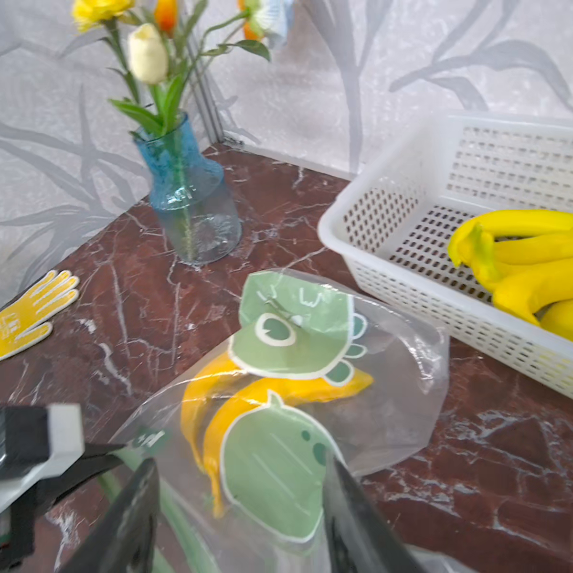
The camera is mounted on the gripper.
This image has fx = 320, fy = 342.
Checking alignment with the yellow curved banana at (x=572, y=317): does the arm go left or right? right
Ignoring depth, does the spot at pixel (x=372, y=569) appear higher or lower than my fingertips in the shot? lower
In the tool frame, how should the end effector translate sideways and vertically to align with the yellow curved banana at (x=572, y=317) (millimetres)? right: 300, down: 63
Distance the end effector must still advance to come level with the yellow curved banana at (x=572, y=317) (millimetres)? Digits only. 190
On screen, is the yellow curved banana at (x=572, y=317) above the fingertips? yes
